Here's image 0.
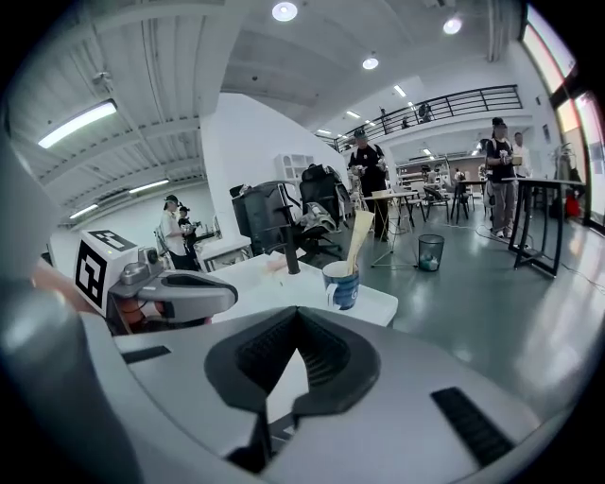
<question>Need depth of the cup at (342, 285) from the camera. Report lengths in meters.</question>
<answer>Looks like 0.26 m.</answer>
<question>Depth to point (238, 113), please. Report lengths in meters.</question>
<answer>Somewhere near 2.27 m.</answer>
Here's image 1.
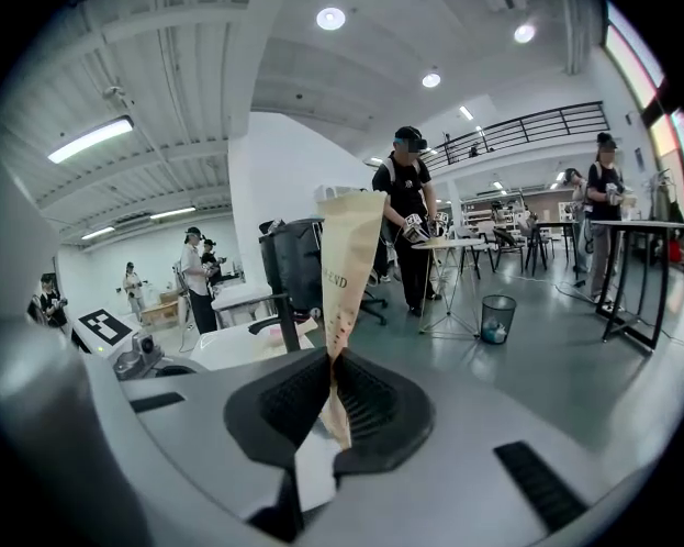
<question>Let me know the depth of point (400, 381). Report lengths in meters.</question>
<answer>Depth: 0.06 m.</answer>
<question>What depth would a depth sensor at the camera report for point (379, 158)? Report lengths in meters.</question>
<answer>About 7.14 m.</answer>
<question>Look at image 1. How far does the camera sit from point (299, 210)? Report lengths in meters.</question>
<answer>2.77 m, roughly.</answer>
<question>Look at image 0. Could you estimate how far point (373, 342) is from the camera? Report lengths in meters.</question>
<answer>Roughly 0.07 m from the viewpoint.</answer>
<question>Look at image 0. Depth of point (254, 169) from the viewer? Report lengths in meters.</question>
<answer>Close to 2.66 m.</answer>
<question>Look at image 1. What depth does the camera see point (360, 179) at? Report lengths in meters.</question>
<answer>Point (360, 179) sits about 3.46 m away.</answer>
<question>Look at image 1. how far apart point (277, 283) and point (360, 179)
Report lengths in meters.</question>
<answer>About 2.99 m, straight-line.</answer>
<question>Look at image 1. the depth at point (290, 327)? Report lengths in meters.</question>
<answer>That's 0.41 m.</answer>
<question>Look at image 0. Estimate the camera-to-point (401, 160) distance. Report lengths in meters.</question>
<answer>It's roughly 4.89 m from the lens.</answer>
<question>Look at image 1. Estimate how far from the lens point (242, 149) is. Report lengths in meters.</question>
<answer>Close to 1.56 m.</answer>
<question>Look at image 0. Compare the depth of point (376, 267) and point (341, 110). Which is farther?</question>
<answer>point (341, 110)</answer>
